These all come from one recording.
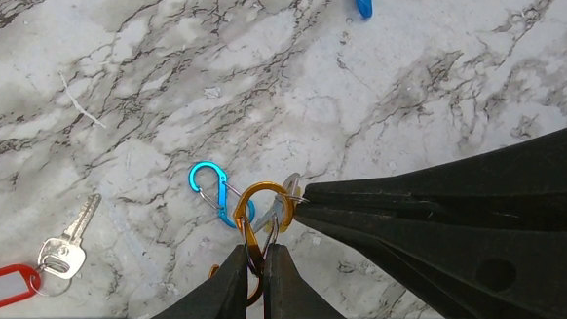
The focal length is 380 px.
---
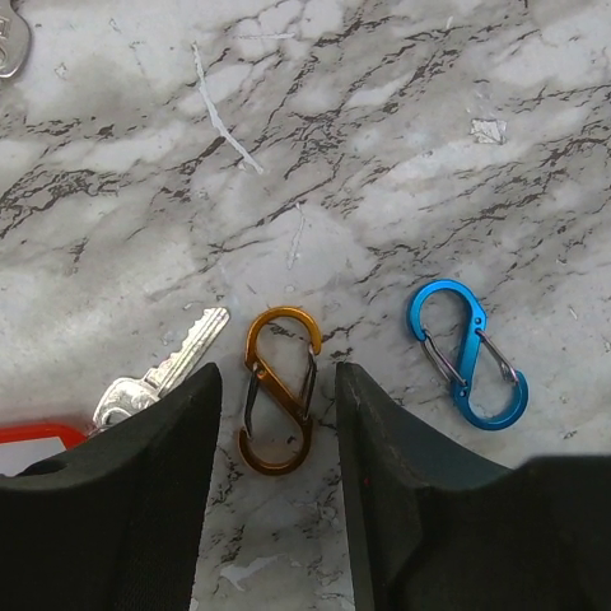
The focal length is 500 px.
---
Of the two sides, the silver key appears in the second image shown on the left.
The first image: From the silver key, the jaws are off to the right as seen in the photo.
